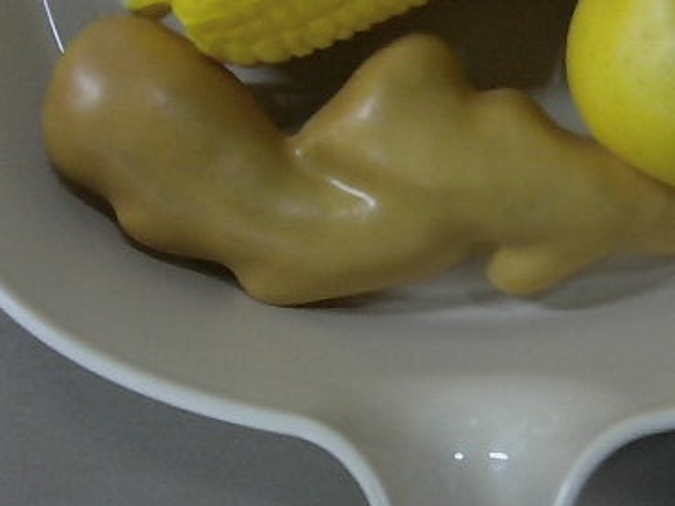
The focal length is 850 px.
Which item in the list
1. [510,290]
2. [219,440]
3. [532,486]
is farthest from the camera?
[219,440]

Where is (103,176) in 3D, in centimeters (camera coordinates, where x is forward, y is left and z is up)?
(17.0, 4.5, 1.5)

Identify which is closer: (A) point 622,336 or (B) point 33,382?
(A) point 622,336

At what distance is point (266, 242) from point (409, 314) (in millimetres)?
34

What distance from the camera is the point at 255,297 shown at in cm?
17.3

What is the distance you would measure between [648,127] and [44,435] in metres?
0.165

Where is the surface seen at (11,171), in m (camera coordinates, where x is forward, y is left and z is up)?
(0.175, 0.064, 0.016)

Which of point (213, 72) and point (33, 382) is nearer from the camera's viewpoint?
point (213, 72)

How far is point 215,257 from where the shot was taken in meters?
0.171

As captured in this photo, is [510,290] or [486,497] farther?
[510,290]

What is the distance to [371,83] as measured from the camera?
0.158m

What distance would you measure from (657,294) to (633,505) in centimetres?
5.3

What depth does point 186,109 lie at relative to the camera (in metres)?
0.163

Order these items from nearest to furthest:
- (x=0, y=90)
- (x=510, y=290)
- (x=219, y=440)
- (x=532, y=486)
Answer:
(x=532, y=486), (x=510, y=290), (x=0, y=90), (x=219, y=440)

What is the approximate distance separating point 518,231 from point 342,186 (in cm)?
3.4

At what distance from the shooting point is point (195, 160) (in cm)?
16.3

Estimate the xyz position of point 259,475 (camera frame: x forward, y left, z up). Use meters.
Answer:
(0.207, 0.019, -0.054)

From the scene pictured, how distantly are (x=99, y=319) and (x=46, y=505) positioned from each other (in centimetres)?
9.0

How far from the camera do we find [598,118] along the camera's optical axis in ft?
0.471

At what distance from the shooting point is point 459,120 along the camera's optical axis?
15.4cm

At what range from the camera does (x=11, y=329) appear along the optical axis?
22.4 centimetres

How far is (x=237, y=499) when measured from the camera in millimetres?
208

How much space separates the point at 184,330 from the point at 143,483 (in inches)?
2.84
